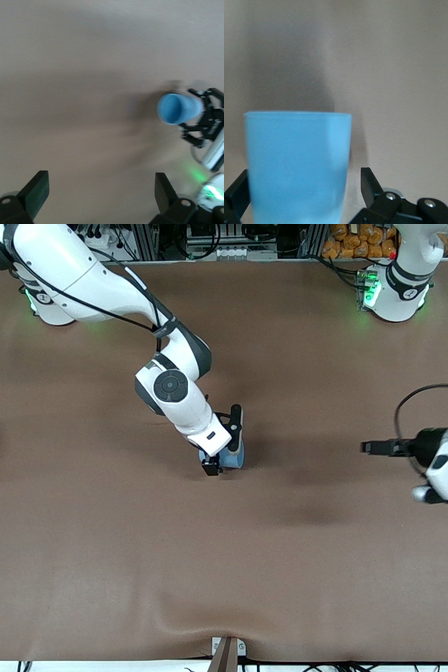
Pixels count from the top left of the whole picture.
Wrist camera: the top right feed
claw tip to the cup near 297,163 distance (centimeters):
5
